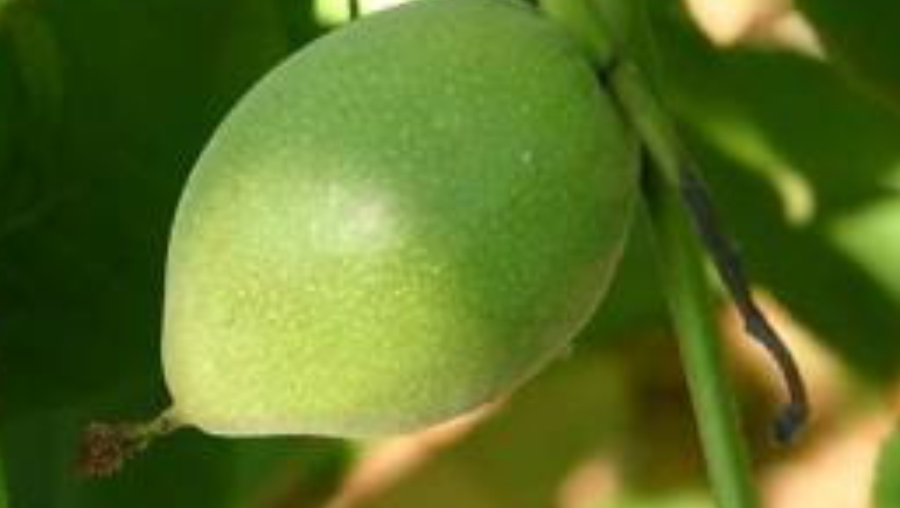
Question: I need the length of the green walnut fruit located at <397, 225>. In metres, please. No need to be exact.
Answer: I'd put the green walnut fruit located at <397, 225> at 0.05 m.

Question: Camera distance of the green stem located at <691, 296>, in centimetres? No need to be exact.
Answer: I'd say 37 cm.

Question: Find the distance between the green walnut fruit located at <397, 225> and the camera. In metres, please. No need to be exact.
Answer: Roughly 0.37 m.

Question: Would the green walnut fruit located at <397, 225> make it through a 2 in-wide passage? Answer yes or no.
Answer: yes

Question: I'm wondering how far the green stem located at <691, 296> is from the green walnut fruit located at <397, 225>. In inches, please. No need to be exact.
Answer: Roughly 1 in.

